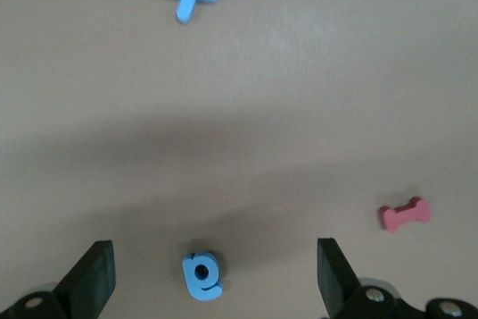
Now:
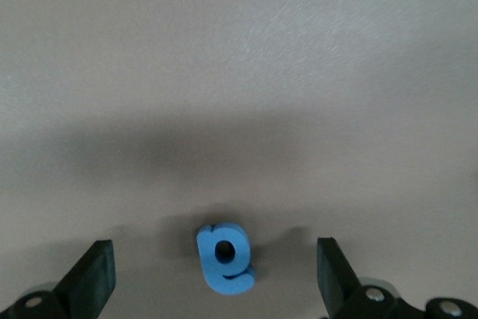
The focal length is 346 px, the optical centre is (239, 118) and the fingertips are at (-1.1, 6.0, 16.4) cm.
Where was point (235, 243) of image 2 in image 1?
[208, 266]
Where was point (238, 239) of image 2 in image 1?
[210, 263]
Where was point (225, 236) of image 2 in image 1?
[201, 261]
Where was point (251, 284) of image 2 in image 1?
[220, 293]
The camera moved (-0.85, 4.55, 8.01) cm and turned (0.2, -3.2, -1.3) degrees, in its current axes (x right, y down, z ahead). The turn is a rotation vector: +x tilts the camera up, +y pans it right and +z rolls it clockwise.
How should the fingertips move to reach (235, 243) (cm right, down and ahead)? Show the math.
Same point in image 1: (208, 266)
Lens distortion: small
Corrected for the turn = (208, 266) rotated by (-0.2, 3.2, 1.3) degrees = (224, 266)
Parallax in y = 266 - 243 = 23 px
Pixels from centre = 266 - 118 = 148 px
Depth = (focal length * move down - pixels from centre * move ahead) / parallax = (346 * 4.55 - 148 * 8.01) / 23 = (1574.3 - 1185.48) / 23 = 388.82 / 23 = 16.9 cm
Right of the camera = (x - centre x) * depth / focal length = (235 - 239) * 16.9 / 346 = -0.2 cm
Down from the camera = (y - centre y) * depth / focal length = (243 - 118) * 16.9 / 346 = 6.1 cm
From the fingertips = (right, down, depth) - fingertips = (-0.2, 6.1, 16.9) - (-1.1, 6.0, 16.4) = (0.9, 0.1, 0.5) cm
Would the fingertips close on that exact spot? yes
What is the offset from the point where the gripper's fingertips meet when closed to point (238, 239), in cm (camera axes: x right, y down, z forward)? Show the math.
Same point in image 1: (210, 263)
Lens distortion: small
Corrected for the turn = (210, 263) rotated by (-0.2, 3.2, 1.3) degrees = (226, 263)
Parallax in y = 263 - 239 = 24 px
Pixels from centre = 263 - 118 = 145 px
Depth = (focal length * move down - pixels from centre * move ahead) / parallax = (346 * 4.55 - 145 * 8.01) / 24 = (1574.3 - 1161.45) / 24 = 412.85 / 24 = 17.2 cm
Right of the camera = (x - centre x) * depth / focal length = (238 - 239) * 17.2 / 346 = 0.0 cm
Down from the camera = (y - centre y) * depth / focal length = (239 - 118) * 17.2 / 346 = 6.0 cm
From the fingertips = (right, down, depth) - fingertips = (0.0, 6.0, 17.2) - (-1.1, 6.0, 16.4) = (1.1, 0.0, 0.8) cm
Would the fingertips close on that exact spot? maybe
